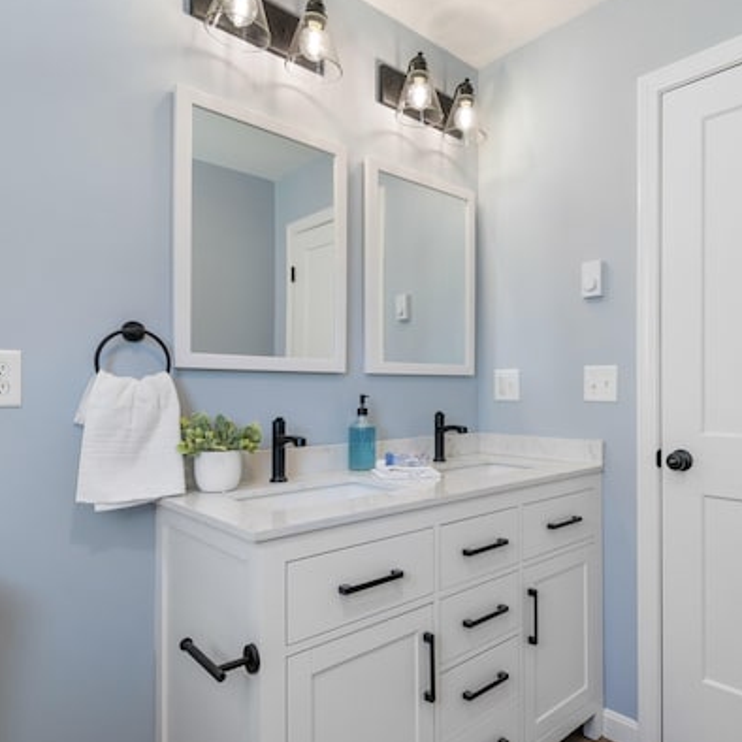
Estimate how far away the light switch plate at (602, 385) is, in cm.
185.1
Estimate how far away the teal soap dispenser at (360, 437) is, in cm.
172.5
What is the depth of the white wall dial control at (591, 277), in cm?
185.3
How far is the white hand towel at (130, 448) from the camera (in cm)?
125.1
